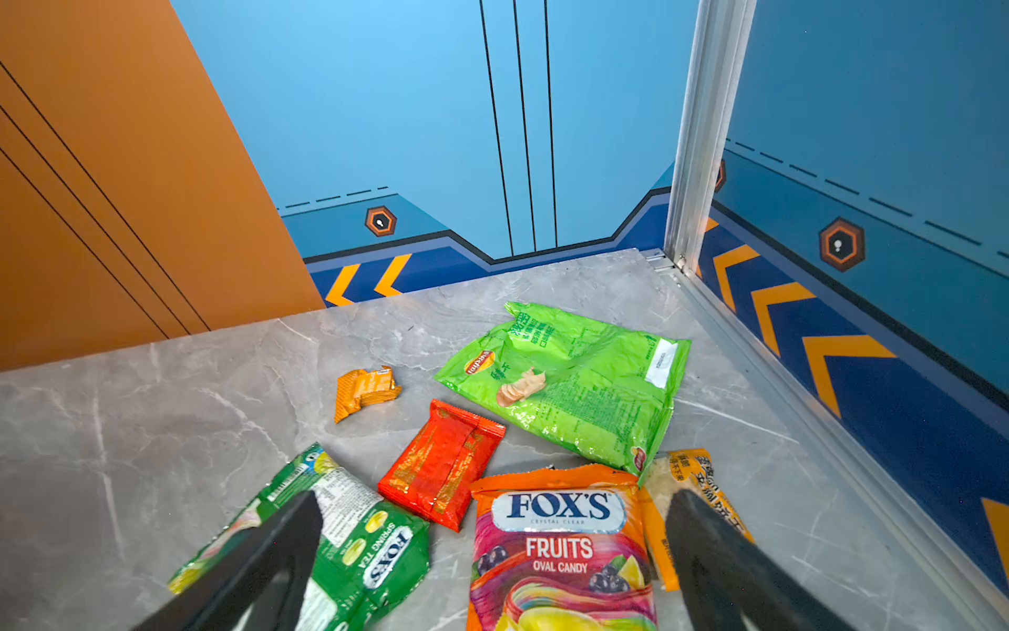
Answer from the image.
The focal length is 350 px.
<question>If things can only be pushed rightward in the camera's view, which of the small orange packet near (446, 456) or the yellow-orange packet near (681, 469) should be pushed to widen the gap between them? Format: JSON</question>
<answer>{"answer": "the yellow-orange packet"}</answer>
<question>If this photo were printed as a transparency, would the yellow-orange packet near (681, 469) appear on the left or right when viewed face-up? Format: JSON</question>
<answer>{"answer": "right"}</answer>
